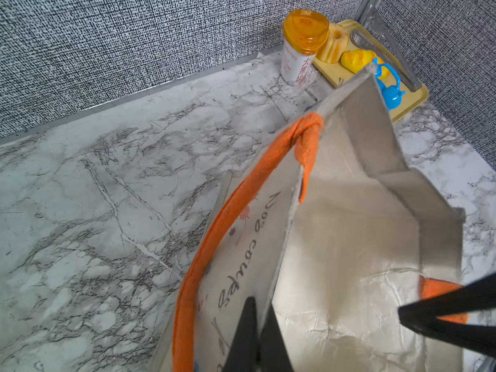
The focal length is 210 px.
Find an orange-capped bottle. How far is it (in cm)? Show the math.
Pixel: (306, 24)
Edges: (283, 46), (320, 48)
Span in the image = sqrt((320 - 283)^2 + (48 - 46)^2) = 37 px
Actual span ≈ 7.3 cm
Distance = focal length * actual span / span in the image = 210 * 7.3 / 37 = 41.4 cm
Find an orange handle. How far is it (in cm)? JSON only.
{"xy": [300, 136], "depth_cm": 10.8}
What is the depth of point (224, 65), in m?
0.47
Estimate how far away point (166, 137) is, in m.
0.40
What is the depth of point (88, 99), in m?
0.41
